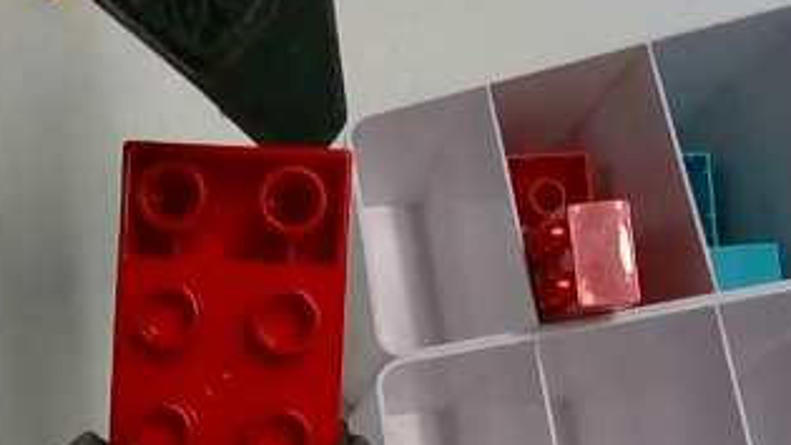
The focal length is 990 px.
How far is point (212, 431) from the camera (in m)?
0.132
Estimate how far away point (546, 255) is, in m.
0.309
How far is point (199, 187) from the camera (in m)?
0.130
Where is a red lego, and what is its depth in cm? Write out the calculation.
Pixel: (232, 232)
Opposite edges: (113, 369), (339, 380)
Span in pixels = √((339 − 113)² + (380 − 369)²) = 226 px
Actual span ≈ 3.0 cm
Distance = focal length × actual span / span in pixels = 990 × 3.0 / 226 = 13.1 cm
